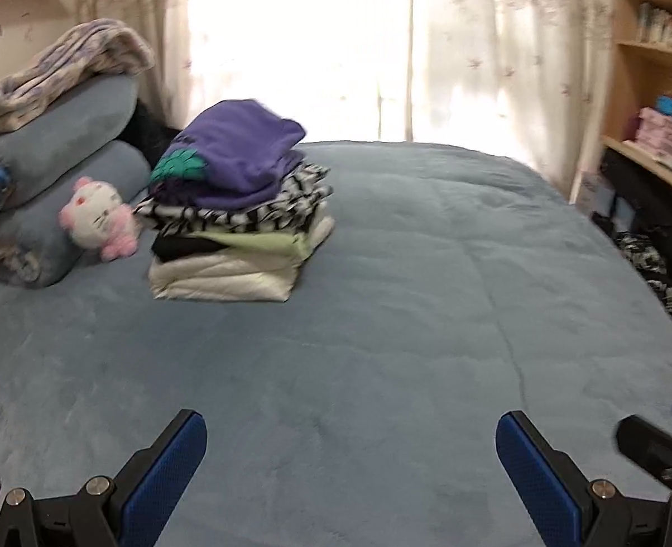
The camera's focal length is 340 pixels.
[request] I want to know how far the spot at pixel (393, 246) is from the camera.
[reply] 71.9 cm
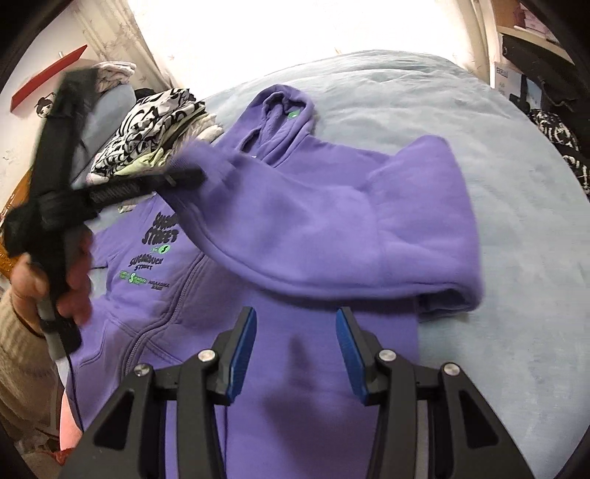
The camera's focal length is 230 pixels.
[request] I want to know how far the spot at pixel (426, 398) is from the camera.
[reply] 6.2 cm
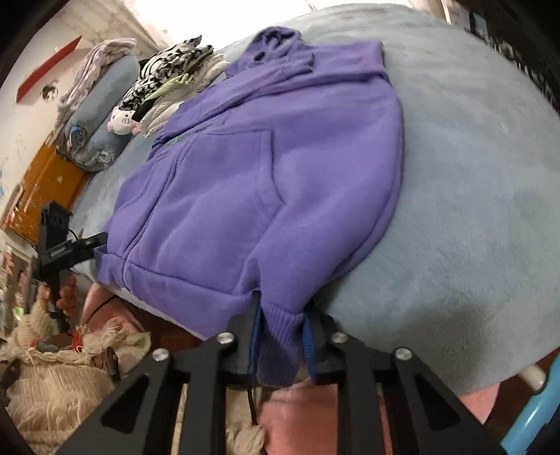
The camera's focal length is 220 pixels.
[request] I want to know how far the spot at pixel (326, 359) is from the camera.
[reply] 7.0 cm
